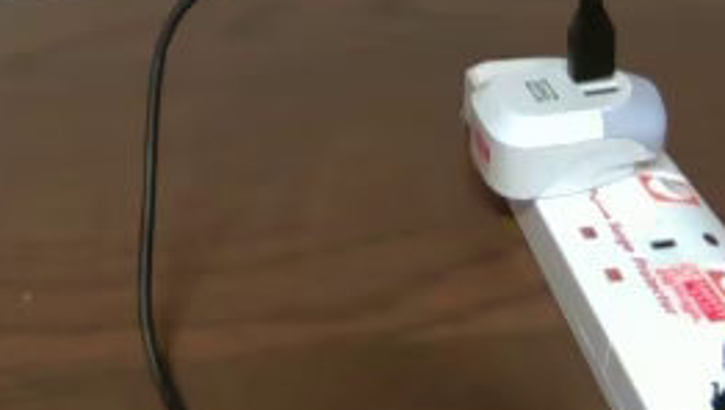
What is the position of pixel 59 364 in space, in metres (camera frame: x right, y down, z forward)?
(-0.110, 0.057, 0.321)

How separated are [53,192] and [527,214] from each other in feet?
0.687

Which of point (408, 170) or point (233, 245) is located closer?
point (233, 245)

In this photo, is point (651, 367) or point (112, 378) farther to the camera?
point (112, 378)

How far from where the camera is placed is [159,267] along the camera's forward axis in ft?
1.191

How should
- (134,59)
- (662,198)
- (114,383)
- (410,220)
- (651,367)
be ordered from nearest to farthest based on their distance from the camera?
(651,367) → (114,383) → (662,198) → (410,220) → (134,59)

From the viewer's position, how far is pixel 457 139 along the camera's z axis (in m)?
0.425

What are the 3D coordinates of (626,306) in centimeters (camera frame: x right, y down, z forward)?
(8.4, 3.1, 30.7)

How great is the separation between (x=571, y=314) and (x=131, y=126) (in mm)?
236

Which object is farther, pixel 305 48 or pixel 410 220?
pixel 305 48

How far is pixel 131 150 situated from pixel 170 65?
86mm

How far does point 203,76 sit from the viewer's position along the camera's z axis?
1.586 ft

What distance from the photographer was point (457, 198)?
39.2 centimetres

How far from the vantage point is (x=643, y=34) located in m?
0.507

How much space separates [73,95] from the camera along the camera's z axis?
472 millimetres

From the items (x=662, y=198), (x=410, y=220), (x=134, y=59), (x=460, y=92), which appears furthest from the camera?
(x=134, y=59)

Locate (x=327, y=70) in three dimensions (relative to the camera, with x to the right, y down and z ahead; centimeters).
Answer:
(-1.9, -7.3, 48.3)

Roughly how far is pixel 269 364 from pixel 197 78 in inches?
8.22

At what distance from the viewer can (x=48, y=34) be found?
21.01 inches

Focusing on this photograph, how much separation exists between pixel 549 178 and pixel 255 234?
0.392 feet

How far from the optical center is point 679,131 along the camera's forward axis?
0.431m

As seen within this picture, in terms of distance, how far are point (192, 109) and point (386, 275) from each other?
15.9 centimetres

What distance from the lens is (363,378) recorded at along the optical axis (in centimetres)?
31.6
